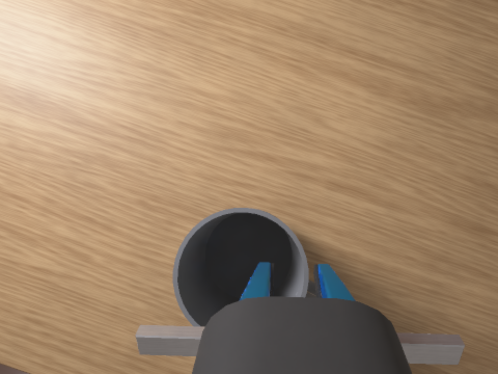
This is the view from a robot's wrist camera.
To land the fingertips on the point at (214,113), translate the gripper 7 cm left, 4 cm up and 18 cm forward.
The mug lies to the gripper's left.
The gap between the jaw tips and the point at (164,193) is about 19 cm.
